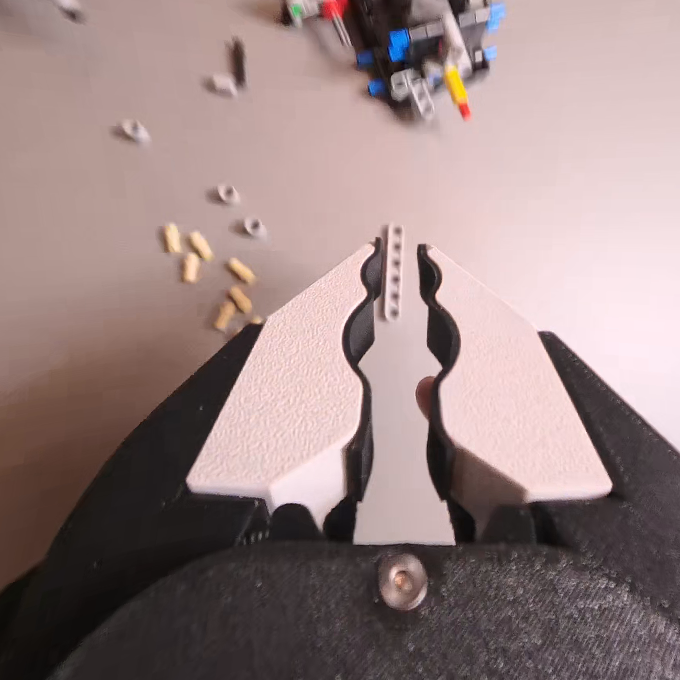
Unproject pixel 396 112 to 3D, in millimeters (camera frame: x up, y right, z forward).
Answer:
(118, 31, 202)

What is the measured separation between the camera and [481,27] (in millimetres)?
167

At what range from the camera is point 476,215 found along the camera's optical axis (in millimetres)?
199

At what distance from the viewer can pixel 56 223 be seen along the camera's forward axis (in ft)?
0.68

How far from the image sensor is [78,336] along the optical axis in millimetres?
207

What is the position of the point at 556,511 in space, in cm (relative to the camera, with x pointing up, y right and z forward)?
(-2.4, 3.2, 6.0)

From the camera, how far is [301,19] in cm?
20.4

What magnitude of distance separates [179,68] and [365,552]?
9.25 inches

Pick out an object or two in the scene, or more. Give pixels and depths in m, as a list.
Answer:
- desk (610, 190): 0.195 m
- grey holed beam (393, 272): 0.200 m
- half-built lego model (407, 12): 0.180 m

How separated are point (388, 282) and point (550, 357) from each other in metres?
0.12

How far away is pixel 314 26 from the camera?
0.670 feet

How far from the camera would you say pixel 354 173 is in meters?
0.20

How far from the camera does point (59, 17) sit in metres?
0.21
